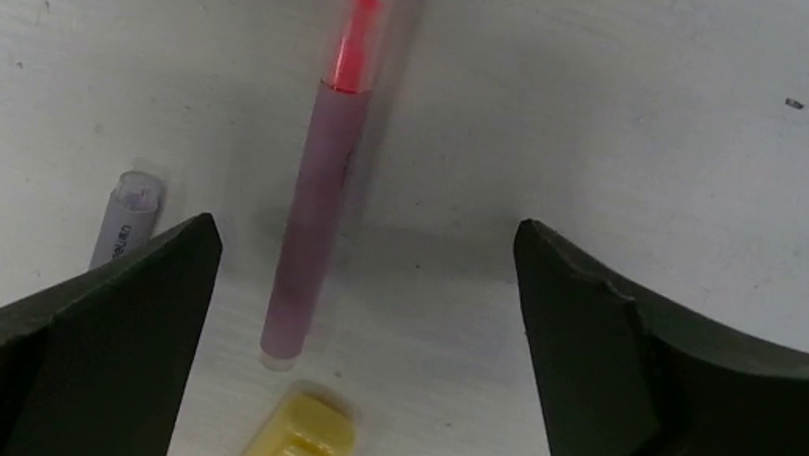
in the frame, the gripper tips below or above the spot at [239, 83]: below
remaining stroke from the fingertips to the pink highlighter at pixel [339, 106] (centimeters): 2.0
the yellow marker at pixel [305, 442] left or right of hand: left
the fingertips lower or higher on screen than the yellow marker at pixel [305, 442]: higher
